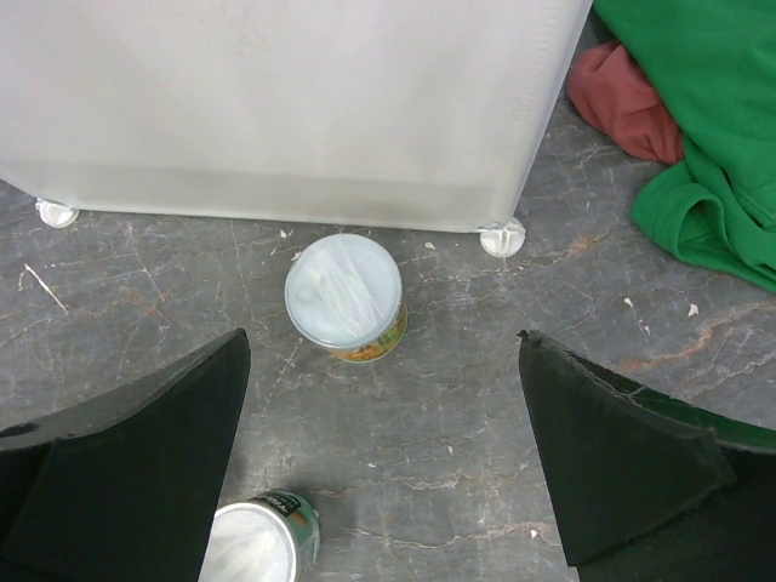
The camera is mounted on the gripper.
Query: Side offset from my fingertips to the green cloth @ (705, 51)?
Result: right 23.4 cm
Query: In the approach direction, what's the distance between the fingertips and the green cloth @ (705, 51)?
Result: approximately 26.9 cm
